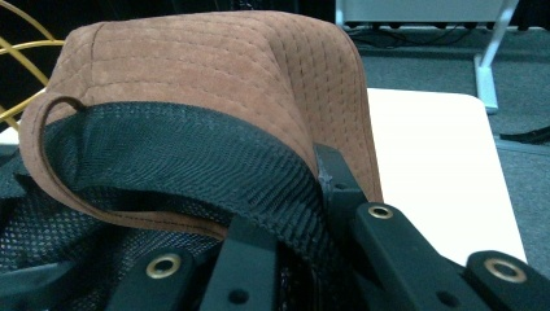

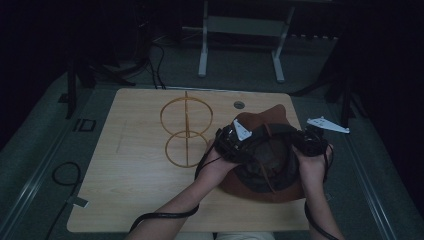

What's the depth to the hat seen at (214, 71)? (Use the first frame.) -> Approx. 103 mm
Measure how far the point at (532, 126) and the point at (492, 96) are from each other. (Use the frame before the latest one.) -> Approx. 208 mm
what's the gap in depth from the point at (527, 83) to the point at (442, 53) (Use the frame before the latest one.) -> Approx. 304 mm
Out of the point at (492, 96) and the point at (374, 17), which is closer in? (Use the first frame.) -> The point at (492, 96)
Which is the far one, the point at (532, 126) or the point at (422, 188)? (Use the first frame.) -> The point at (532, 126)
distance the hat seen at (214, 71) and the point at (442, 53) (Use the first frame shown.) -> Approx. 1881 mm
